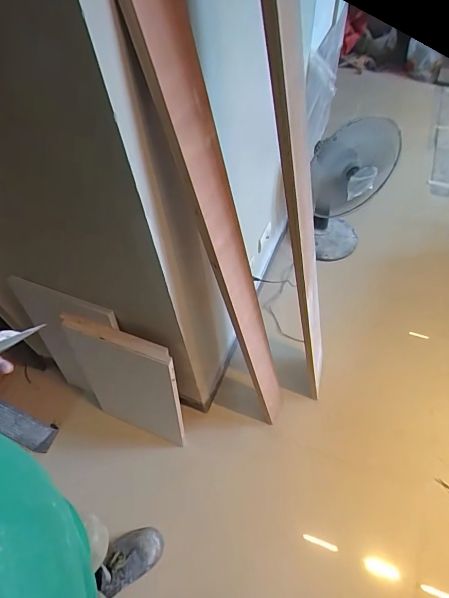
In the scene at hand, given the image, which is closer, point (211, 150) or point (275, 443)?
point (211, 150)

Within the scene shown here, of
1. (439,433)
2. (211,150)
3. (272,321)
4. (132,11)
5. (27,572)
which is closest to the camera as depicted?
(27,572)

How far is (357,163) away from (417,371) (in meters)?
0.787

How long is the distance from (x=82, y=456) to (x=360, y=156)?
56.05 inches

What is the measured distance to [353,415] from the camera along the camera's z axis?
49.56 inches

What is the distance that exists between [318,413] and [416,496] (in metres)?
0.366

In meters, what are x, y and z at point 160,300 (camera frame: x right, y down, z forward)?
(-0.153, 0.003, 0.885)

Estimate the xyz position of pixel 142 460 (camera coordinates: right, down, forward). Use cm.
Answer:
(-27.4, 54.1, 124.5)

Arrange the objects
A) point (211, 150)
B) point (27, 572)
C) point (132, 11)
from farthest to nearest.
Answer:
point (211, 150), point (132, 11), point (27, 572)

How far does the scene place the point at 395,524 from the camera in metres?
1.122

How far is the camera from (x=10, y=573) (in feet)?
0.690

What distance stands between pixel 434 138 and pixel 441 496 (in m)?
1.960

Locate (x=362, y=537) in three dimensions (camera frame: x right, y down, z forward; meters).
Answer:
(0.424, 0.732, 1.139)

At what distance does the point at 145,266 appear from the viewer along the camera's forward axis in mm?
823

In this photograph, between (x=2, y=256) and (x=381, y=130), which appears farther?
(x=381, y=130)

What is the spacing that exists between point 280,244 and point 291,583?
4.060ft

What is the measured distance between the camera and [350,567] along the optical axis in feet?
3.645

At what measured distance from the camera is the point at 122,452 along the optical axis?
1.246m

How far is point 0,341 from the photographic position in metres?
0.505

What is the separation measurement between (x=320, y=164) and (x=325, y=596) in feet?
4.571

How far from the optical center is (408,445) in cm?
119.7

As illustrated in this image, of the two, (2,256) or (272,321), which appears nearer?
(2,256)

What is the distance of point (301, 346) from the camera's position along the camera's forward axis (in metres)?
1.410
